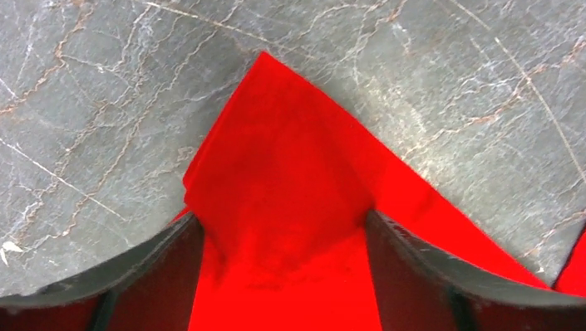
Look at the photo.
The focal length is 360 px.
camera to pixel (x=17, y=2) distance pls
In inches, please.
5.2
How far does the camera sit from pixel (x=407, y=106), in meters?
0.140
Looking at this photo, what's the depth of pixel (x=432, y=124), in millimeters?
141
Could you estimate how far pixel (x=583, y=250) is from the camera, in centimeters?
15.4
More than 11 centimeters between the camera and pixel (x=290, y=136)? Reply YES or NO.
YES.
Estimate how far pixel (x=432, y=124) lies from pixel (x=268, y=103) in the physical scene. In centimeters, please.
6.5
